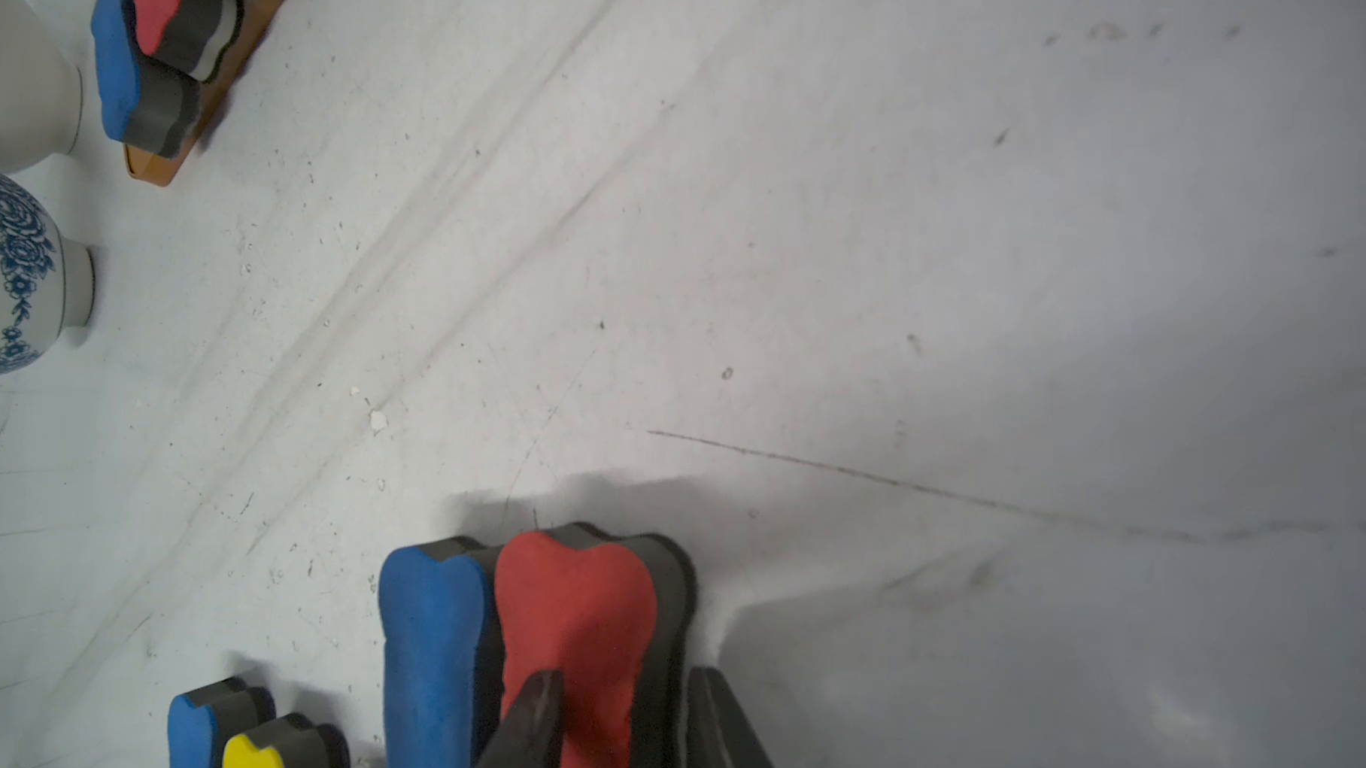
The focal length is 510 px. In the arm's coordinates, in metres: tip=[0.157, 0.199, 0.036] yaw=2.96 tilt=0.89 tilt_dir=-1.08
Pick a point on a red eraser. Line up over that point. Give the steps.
Red eraser: pixel (573, 605)
Going straight down, the gripper lands at: (628, 698)
Error right in the picture ~ -0.009 m
Error up in the picture ~ 0.016 m
Picture right, in the arm's axes = (cos(yaw), sin(yaw)) = (cos(2.96), sin(2.96)) = (-0.984, 0.181)
Picture up, in the arm's axes = (-sin(yaw), cos(yaw)) = (-0.181, -0.984)
Move = error right * picture right + error up * picture up = -0.009 * (-0.984, 0.181) + 0.016 * (-0.181, -0.984) = (0.006, -0.017) m
New position = tip + move = (0.157, 0.199) + (0.006, -0.017) = (0.163, 0.182) m
Length of the move = sqrt(0.006**2 + (-0.017)**2) = 0.018 m
Lined up before the move (within 0.02 m)? 0.018 < 0.02, so yes
